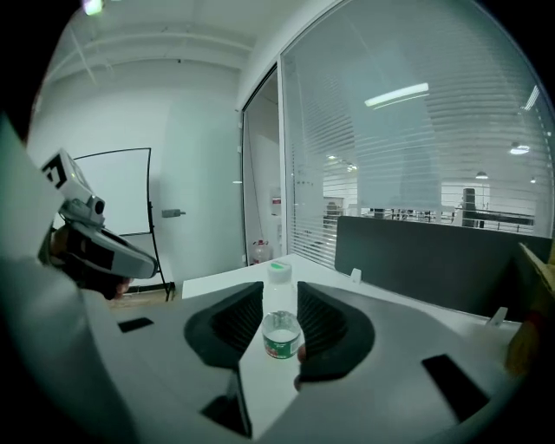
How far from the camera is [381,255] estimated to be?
366mm

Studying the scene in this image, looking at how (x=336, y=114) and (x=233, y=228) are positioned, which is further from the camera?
(x=233, y=228)

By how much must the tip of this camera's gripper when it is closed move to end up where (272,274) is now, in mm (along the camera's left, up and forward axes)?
(1, -20, 52)

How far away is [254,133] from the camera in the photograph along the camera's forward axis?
189.1cm

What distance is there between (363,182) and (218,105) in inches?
75.29

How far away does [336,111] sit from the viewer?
19.43 inches

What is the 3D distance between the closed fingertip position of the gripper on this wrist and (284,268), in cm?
5.4

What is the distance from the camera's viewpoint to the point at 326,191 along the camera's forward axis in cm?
61.6

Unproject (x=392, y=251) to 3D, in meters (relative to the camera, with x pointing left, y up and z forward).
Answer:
(-0.366, -0.109, 0.337)

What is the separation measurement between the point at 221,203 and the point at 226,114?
1.18 m

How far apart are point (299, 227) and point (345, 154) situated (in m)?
0.46

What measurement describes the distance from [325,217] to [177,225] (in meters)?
1.41

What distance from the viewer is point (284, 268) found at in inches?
6.20

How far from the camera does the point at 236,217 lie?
1581mm

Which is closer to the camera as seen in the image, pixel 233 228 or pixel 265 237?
pixel 233 228

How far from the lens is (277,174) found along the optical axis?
2.18 m

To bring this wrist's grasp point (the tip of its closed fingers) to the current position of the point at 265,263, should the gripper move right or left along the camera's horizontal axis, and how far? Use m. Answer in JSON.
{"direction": "left", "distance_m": 0.062}

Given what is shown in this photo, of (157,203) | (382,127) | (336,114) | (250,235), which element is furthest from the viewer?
(250,235)

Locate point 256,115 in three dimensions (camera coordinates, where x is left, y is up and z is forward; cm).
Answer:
(38.5, 172.5, 187.4)

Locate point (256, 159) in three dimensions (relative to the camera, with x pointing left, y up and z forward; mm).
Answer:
(357, 903, 1941)

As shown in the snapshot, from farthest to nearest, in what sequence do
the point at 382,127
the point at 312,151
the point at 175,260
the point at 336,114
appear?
the point at 175,260 → the point at 312,151 → the point at 336,114 → the point at 382,127

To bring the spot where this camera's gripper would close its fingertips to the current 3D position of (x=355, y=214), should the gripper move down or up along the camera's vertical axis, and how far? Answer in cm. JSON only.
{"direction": "up", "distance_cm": 6.5}

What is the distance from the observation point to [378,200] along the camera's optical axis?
0.42 metres

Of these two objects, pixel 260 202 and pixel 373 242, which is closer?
pixel 373 242

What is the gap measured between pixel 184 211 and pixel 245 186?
0.80m

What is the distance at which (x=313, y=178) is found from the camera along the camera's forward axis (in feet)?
2.21

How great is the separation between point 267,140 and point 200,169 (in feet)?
4.18
